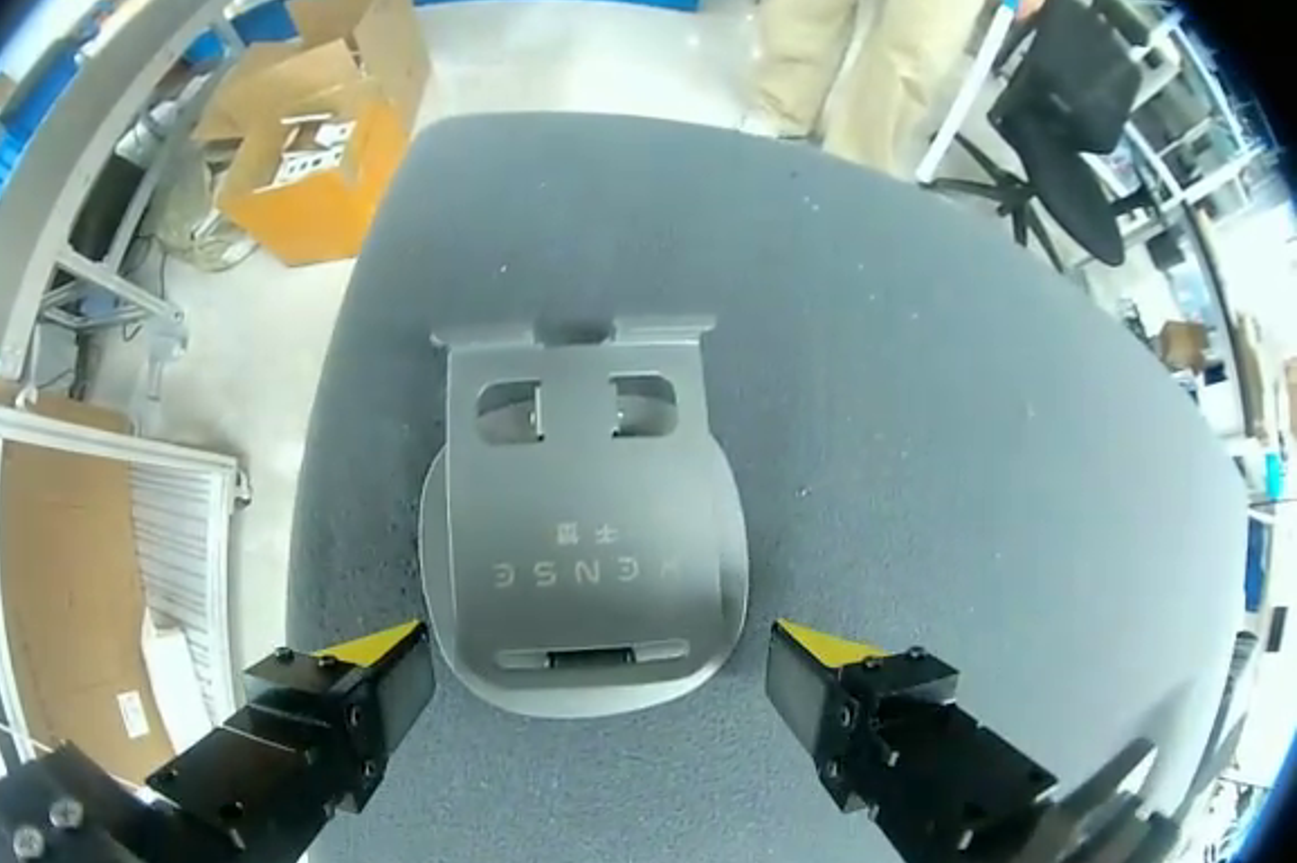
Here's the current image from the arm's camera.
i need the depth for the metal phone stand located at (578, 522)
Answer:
Somewhere near 10.1 centimeters.
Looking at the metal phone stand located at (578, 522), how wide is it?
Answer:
About 8.6 centimeters across.
